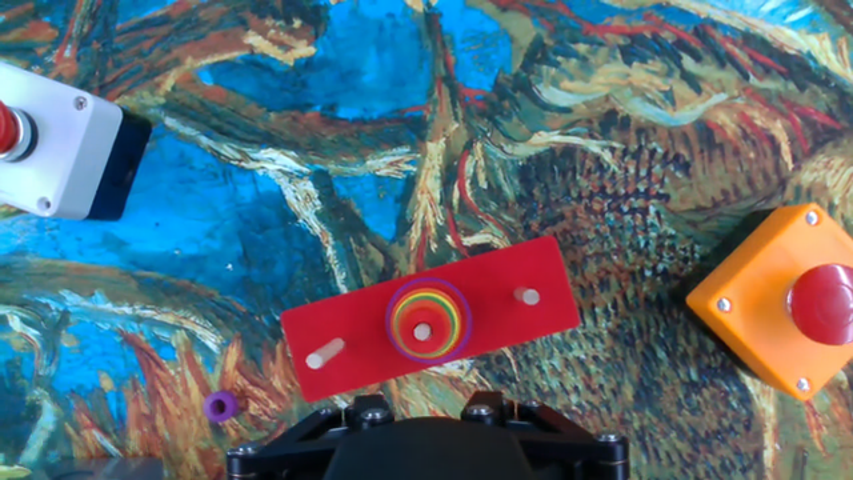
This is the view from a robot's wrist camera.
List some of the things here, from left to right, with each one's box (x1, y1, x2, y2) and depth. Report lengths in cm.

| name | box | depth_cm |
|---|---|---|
| small purple ring | [203, 391, 239, 423] | 37.6 |
| orange push button box | [686, 204, 853, 400] | 30.8 |

